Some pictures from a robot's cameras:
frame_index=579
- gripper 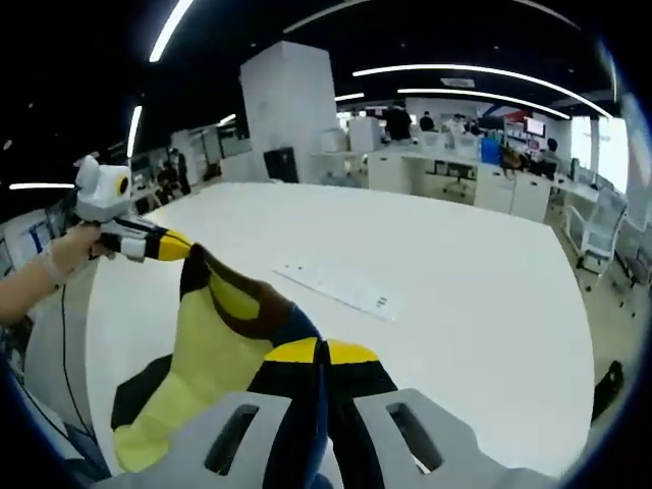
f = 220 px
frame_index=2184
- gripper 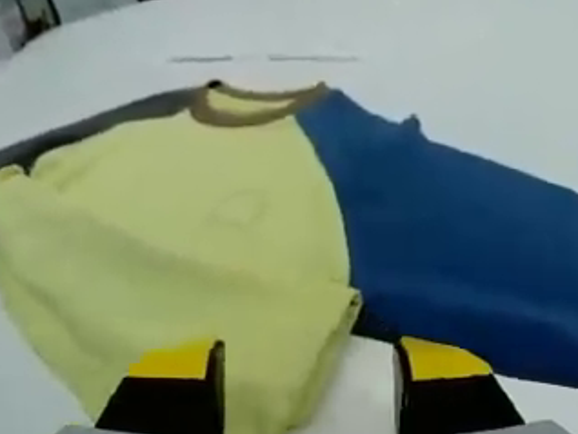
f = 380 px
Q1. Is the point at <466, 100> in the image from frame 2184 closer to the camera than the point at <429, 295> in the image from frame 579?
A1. yes

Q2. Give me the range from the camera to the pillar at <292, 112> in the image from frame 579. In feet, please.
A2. 8.1

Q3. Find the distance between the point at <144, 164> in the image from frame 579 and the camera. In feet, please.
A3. 13.8

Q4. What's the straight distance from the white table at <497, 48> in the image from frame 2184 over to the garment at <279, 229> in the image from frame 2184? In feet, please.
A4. 1.1

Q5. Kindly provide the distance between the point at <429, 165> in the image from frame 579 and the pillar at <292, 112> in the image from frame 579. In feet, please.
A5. 9.6

